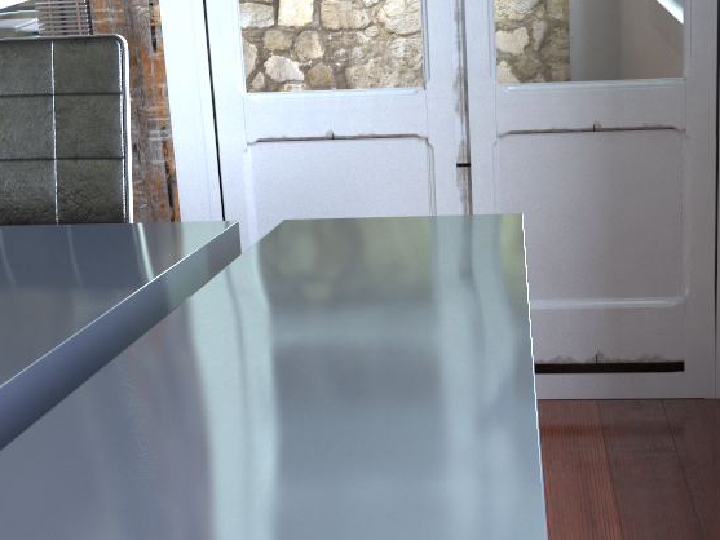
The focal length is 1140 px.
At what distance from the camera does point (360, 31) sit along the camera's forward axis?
2.41 m

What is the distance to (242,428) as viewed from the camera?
47.1 inches

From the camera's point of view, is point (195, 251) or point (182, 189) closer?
point (195, 251)

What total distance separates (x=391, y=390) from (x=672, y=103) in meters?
1.37

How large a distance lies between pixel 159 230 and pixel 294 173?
0.75m

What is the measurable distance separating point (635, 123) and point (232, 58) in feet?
2.88

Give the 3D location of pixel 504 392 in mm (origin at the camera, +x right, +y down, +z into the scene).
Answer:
(154, 128, 1232)

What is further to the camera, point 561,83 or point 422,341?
point 561,83

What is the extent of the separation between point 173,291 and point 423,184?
0.96m

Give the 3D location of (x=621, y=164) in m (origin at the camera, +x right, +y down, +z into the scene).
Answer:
(0.57, -0.23, 2.45)

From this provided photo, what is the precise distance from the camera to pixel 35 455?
3.85 ft

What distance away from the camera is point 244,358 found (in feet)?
4.45

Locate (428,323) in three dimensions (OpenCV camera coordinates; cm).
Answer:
(8, 6, 142)

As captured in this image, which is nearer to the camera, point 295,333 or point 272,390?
point 272,390

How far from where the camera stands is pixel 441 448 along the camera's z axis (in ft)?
3.71

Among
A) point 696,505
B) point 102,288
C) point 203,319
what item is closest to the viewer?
point 203,319

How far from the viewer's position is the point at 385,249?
168 centimetres

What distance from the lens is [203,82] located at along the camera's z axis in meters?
2.48

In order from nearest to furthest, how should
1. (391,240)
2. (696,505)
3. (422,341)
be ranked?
(422,341) → (391,240) → (696,505)

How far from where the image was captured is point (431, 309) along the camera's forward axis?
1458 millimetres

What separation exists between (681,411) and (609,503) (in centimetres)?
41

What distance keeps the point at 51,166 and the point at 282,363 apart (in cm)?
104

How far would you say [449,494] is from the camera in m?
1.05
